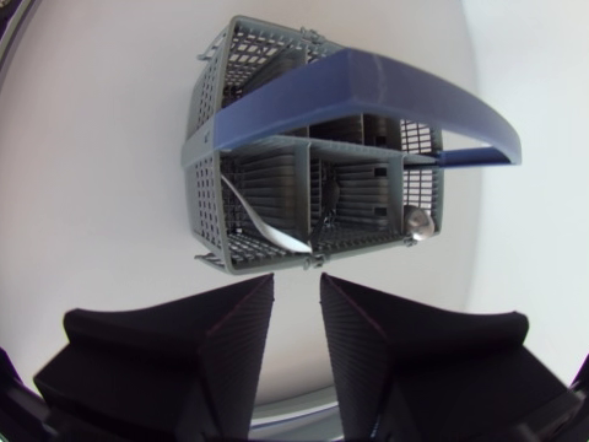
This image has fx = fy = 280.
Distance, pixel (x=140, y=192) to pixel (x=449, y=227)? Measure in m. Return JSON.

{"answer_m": 0.534}

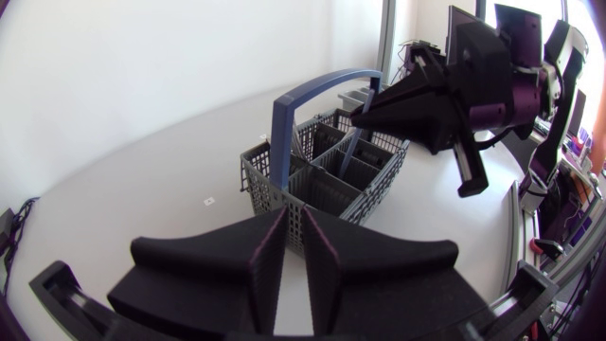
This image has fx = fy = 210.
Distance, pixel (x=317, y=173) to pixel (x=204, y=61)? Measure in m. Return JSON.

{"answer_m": 0.567}

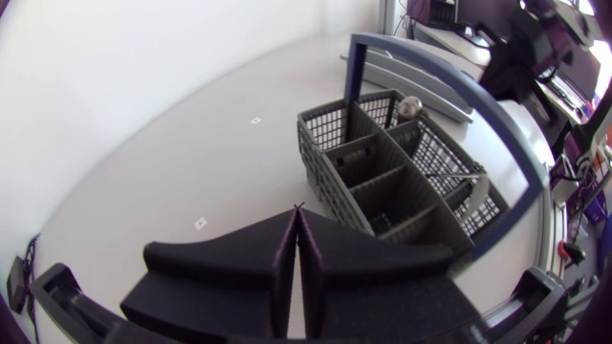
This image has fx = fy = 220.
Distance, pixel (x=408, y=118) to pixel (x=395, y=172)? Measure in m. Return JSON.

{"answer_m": 0.087}

